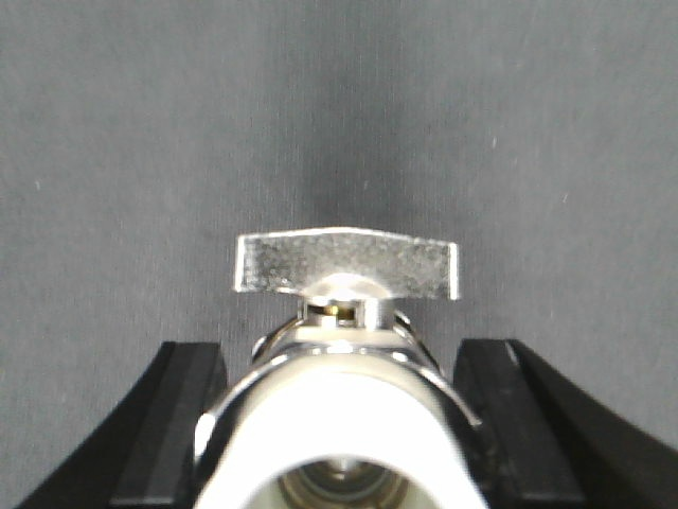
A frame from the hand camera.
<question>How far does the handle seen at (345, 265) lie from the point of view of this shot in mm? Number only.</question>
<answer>118</answer>
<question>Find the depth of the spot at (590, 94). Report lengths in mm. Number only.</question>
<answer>289</answer>
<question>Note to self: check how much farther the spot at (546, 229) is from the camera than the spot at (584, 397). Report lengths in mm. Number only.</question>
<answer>186</answer>
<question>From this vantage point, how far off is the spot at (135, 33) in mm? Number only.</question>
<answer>306</answer>
